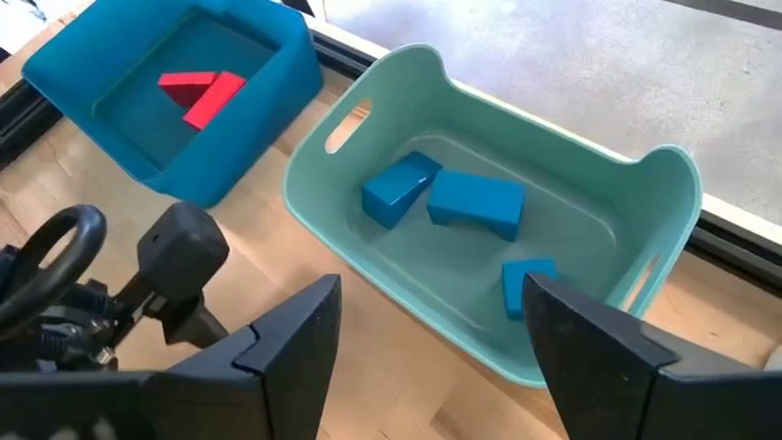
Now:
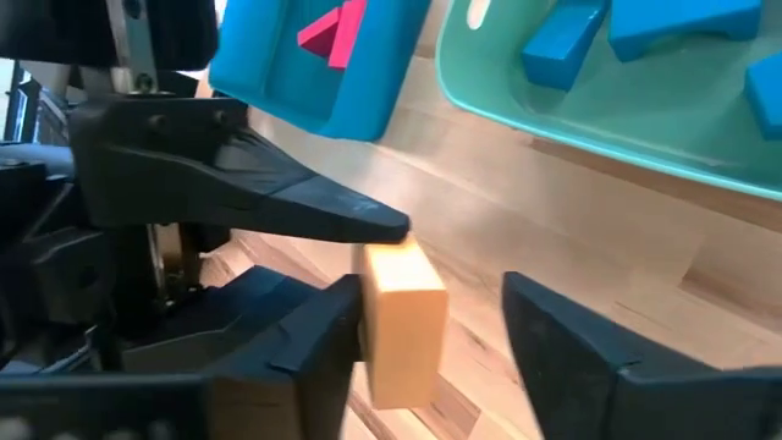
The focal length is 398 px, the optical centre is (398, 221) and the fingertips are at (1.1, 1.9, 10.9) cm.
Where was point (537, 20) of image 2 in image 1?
[381, 165]
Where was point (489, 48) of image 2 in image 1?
[336, 173]
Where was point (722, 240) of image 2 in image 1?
[467, 389]
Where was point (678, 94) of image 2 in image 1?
[463, 264]
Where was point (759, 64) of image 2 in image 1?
[510, 263]
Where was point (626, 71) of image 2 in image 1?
[433, 231]
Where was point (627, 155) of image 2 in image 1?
[410, 304]
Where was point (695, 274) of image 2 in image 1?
[443, 414]
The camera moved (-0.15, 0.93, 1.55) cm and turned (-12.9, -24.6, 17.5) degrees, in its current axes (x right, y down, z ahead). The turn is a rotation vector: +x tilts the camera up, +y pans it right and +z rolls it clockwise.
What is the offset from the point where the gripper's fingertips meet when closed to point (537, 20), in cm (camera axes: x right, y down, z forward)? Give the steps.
In image 1: (381, 165)
Lens distortion: small, but there's too little parallax to triangulate reliably
Depth by eye ≈ 26.5 cm
Right of the camera ≈ 9.3 cm
Down from the camera ≈ -13.6 cm
From the fingertips = (right, down, depth) - fingertips = (9.3, -13.6, 26.5) - (1.1, 1.9, 10.9) = (8.2, -15.5, 15.6) cm
Between the fingers? no
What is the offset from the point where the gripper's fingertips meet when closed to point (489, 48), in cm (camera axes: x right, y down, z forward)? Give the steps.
In image 1: (336, 173)
Lens distortion: small, but there's too little parallax to triangulate reliably
Depth by eye ≈ 25.2 cm
Right of the camera ≈ 5.8 cm
Down from the camera ≈ -11.1 cm
From the fingertips = (right, down, depth) - fingertips = (5.8, -11.1, 25.2) - (1.1, 1.9, 10.9) = (4.7, -13.0, 14.3) cm
Between the fingers? no
